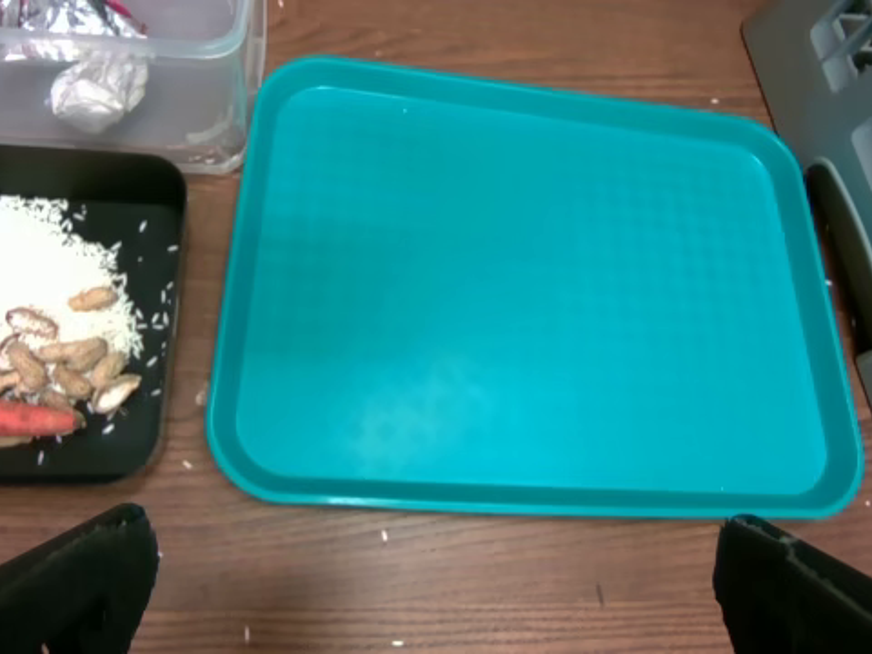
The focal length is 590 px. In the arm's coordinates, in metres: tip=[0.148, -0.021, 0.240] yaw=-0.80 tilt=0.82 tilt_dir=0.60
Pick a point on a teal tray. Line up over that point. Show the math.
Teal tray: at (527, 329)
Going straight down, the gripper lands at: (351, 541)
Offset right in the image ≈ 0.105 m
Offset up in the image ≈ 0.131 m
Image right, in the arm's axes = (cos(yaw), sin(yaw)) = (cos(-0.80), sin(-0.80)) = (0.697, -0.717)
Image up, in the arm's axes = (-sin(yaw), cos(yaw)) = (0.717, 0.697)
Move = offset right × image right + offset up × image up = 0.105 × (0.697, -0.717) + 0.131 × (0.717, 0.697) = (0.167, 0.016) m
New position = tip + move = (0.148, -0.021) + (0.167, 0.016) = (0.315, -0.005) m
Length of the move = √(0.167² + 0.016²) = 0.168 m
Lined up to begin with (within 0.02 m)? 0.168 ≥ 0.02, so no
